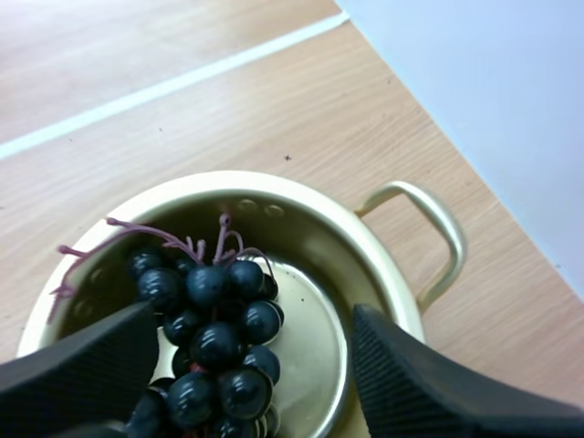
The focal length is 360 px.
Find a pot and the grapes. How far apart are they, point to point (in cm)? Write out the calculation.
Pot: at (401, 311), depth ≈ 14.6 cm
Grapes: at (214, 338), depth ≈ 15.0 cm
Gap in the image plane ≈ 7.9 cm
Depth gap = 15.0 - 14.6 = 0.4 cm
Total distance = √(gap in the image plane² + depth gap²) = √(7.9² + 0.4²) = 7.9 cm
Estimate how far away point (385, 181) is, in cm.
25.5
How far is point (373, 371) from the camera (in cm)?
9.3
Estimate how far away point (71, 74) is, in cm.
28.7
